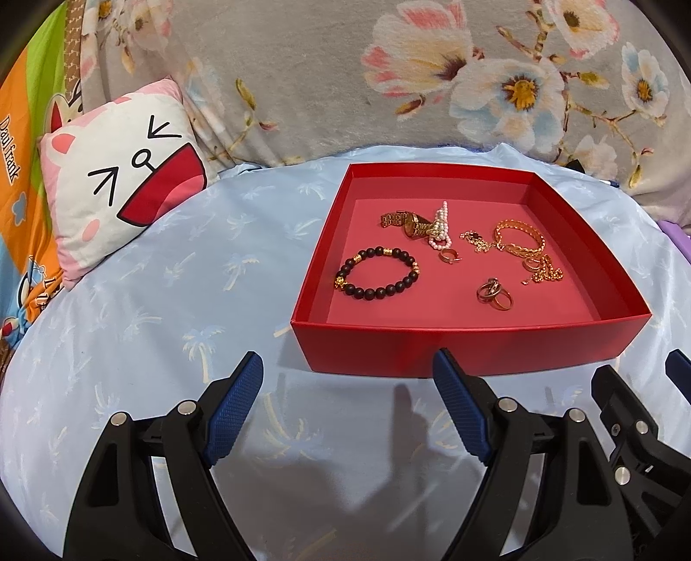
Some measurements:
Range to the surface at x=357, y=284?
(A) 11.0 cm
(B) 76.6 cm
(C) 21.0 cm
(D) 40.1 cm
C

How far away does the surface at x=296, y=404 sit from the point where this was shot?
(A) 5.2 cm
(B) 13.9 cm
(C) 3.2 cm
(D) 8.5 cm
B

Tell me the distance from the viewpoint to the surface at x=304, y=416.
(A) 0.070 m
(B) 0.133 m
B

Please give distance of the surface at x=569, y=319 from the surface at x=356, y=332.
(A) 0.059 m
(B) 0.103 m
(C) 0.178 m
C

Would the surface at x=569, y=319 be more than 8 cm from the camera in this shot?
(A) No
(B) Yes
B

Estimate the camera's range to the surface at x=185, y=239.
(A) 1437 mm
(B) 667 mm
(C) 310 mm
C

